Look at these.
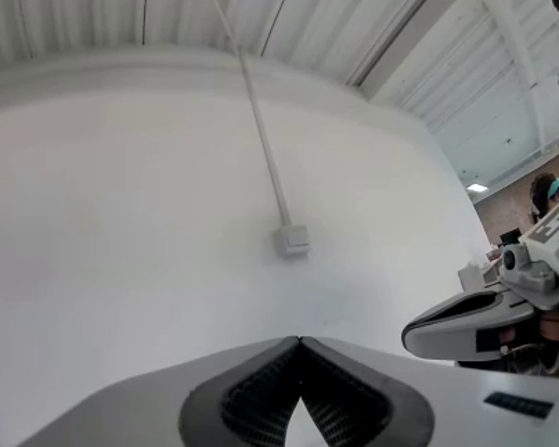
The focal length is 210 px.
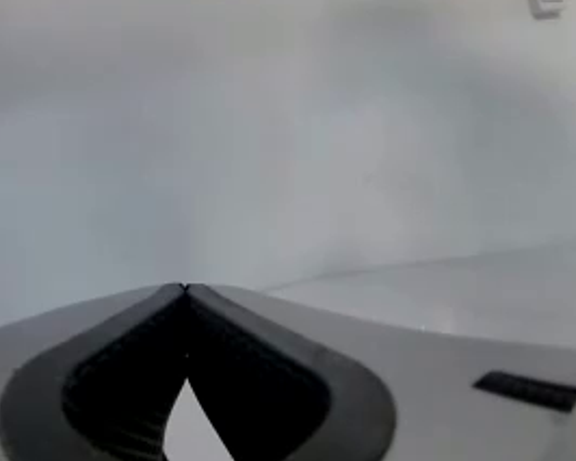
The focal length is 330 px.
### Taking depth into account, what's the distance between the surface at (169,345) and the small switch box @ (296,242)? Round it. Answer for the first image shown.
42 centimeters

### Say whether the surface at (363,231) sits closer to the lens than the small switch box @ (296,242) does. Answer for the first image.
No

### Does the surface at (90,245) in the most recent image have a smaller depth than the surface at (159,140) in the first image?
No

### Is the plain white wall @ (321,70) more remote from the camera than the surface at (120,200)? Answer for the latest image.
No

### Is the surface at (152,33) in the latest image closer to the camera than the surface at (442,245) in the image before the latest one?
Yes

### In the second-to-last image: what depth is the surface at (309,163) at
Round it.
83 centimeters

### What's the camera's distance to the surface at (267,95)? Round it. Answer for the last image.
74 centimeters

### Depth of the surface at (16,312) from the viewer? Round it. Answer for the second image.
102 centimeters

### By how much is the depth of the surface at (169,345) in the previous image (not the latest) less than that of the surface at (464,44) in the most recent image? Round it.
26 centimeters

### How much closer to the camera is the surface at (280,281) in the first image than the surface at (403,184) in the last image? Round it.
20 centimeters

